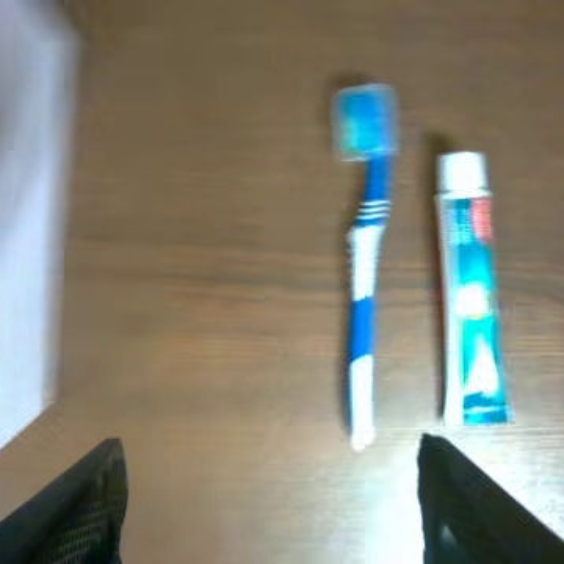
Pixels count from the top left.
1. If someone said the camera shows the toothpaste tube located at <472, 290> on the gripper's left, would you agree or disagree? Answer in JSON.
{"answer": "disagree"}
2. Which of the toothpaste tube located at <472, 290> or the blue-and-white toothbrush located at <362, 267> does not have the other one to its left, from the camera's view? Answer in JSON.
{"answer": "the blue-and-white toothbrush"}
